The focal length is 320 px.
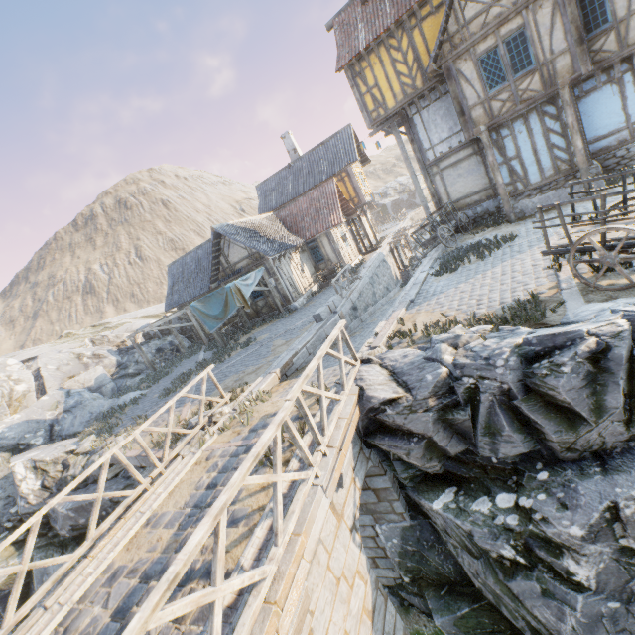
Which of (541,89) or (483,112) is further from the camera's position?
(483,112)

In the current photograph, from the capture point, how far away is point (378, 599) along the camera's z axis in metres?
5.25

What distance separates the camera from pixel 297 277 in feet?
68.2

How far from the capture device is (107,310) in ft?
230

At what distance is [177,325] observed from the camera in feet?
67.7

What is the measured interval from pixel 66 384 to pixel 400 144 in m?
24.8

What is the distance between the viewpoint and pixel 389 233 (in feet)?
112

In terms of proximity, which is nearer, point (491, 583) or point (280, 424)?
point (280, 424)

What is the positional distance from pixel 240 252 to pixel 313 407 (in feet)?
48.1

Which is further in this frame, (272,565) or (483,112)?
(483,112)

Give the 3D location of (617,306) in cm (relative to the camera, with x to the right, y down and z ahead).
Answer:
(466, -18, 493)

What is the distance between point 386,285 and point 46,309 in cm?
8784

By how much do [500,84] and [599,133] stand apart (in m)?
4.47

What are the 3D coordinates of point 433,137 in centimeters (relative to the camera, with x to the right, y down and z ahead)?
(580, -904, 1594)

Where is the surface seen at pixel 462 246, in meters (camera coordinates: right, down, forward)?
(5.96, -2.91, 13.02)

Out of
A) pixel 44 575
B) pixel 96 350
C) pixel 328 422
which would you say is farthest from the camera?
pixel 96 350

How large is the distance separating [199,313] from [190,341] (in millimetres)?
10643

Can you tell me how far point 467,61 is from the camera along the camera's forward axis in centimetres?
1231

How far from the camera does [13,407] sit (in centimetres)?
1795

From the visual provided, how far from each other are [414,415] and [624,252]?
4615 mm

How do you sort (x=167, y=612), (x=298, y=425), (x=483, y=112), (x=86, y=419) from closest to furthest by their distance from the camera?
(x=167, y=612) → (x=298, y=425) → (x=483, y=112) → (x=86, y=419)

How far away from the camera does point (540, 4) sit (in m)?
10.7

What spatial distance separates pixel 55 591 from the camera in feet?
16.4
